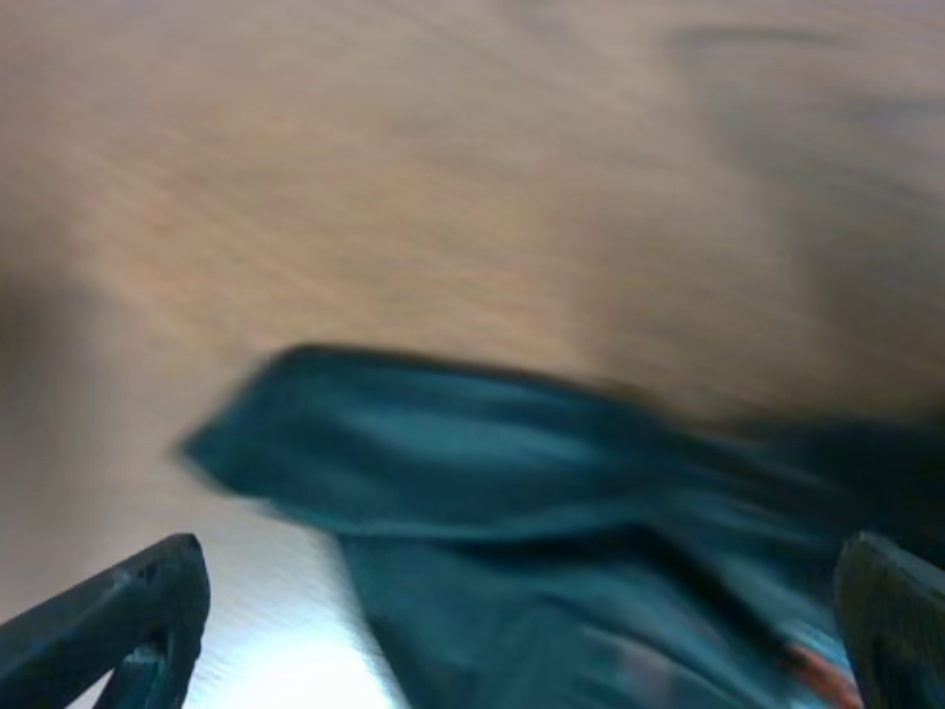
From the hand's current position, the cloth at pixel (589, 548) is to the right.
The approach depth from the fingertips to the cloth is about 13.7 cm.
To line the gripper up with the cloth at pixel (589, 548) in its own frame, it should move 3.0 cm right and 11.4 cm down.
